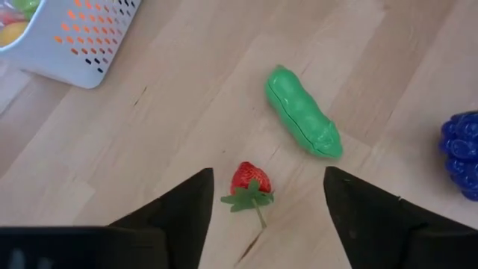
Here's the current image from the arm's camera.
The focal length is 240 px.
Prompt: In the wrist camera image, what side-to-side and up-down translation aligns the tool tip with the green pepper at pixel (311, 127)? Measure in mm. Digits only. Count right and up as positive.
Response: 42, 0

Prompt: Would moving the gripper 25 millimetres in its pointing direction leave it still before the strawberry at pixel (251, 195)? Answer yes or no.
Response: Yes.

Prompt: How should I move — left/right, up/down — so the gripper aims at the strawberry at pixel (251, 195)? Measure in mm. Digits only. Use signs: + is right and up.
Response: -3, -43

Prompt: Estimate the camera's range to the green pepper at pixel (311, 127). Measure in mm. Digits only.
Response: 182

